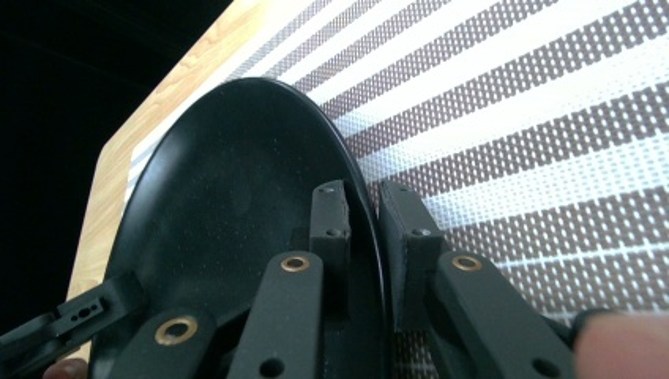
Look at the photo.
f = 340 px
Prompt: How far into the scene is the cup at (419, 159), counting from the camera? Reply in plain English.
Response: I can't see the cup here.

Prompt: Looking at this photo, what's the depth of the plate at (239, 180)? Reply in plain English.
Response: Measured from the camera, the plate at (239, 180) is 17.2 cm away.

